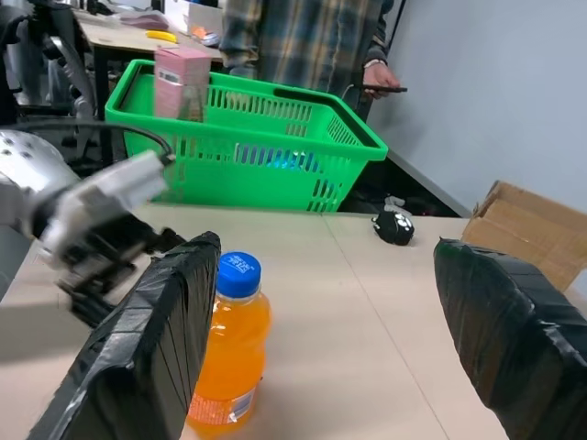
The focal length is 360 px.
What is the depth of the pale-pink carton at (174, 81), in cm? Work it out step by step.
Physical size ≈ 7.5 cm
Edges: (154, 80), (207, 85)
Size in pixels = √((207 − 154)² + (85 − 80)²) = 53 px
Distance from the camera = focal length × physical size ÷ size in pixels = 360 × 7.5 ÷ 53 = 50.9 cm
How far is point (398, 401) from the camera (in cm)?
33.6
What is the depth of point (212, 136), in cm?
50.4
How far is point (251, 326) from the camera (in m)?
0.227
